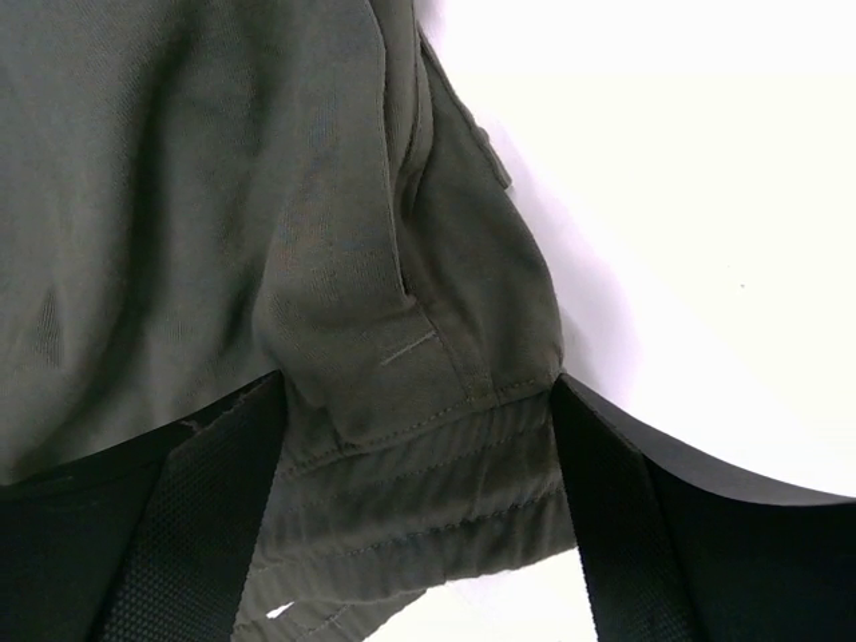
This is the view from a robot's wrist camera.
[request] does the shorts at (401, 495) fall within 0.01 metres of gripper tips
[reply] Nope
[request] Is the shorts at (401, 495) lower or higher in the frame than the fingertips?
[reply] Lower
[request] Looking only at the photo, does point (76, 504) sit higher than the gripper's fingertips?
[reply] Nope
